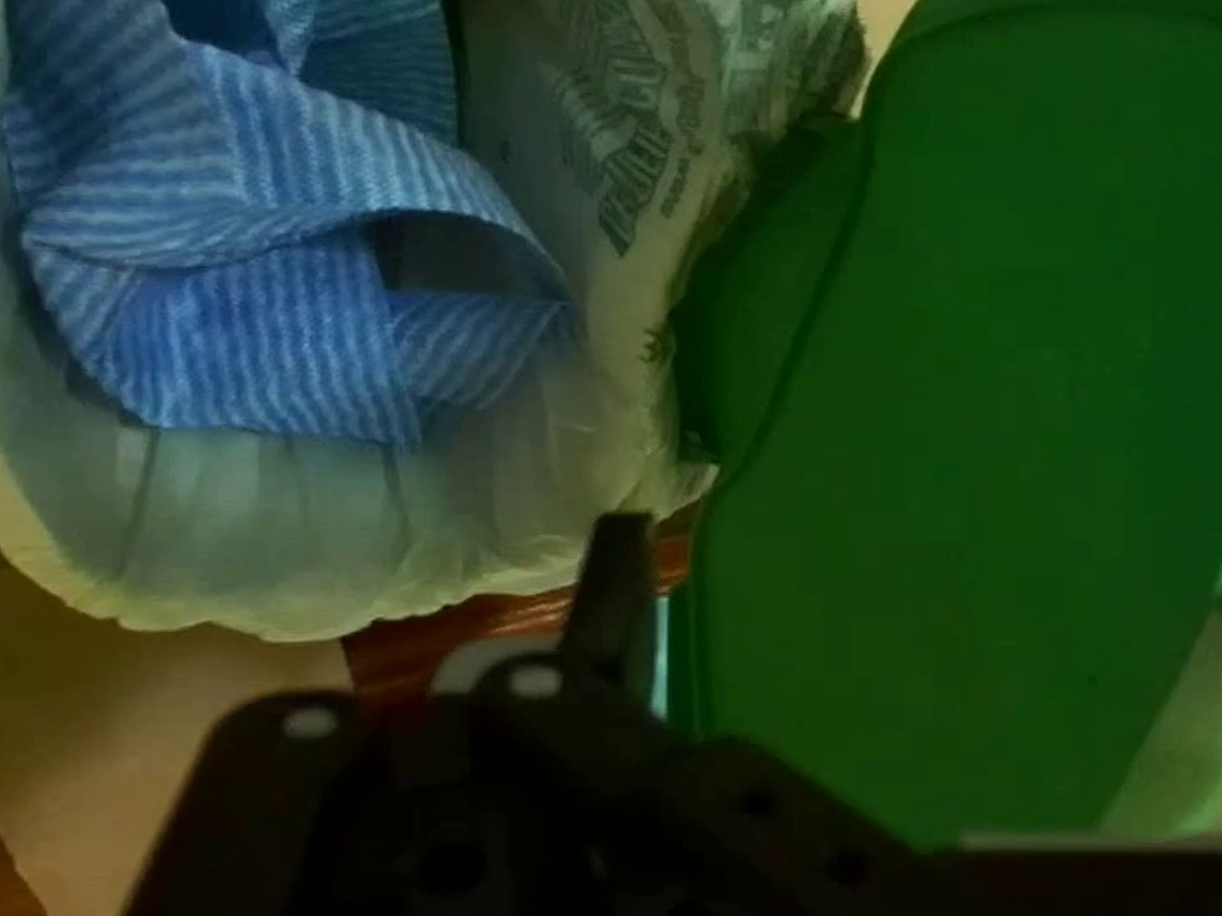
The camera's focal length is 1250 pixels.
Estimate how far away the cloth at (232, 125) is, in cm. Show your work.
Physical span: about 12.6 cm
Edges: (6, 218), (446, 39)
Apparent span = sqrt((446 - 6)^2 + (218 - 39)^2) = 475 px
Distance from the camera = focal length * physical span / apparent span = 1250 * 12.6 / 475 = 33.2 cm
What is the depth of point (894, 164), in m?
0.284
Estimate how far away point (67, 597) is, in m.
0.348
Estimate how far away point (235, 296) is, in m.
0.352
